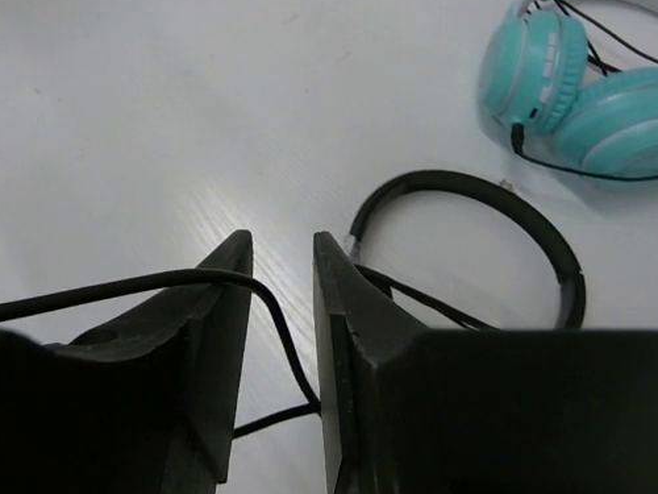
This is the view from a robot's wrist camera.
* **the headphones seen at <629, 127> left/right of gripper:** right
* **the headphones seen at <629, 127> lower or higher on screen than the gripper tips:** higher
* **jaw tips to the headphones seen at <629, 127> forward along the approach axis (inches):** 5.5
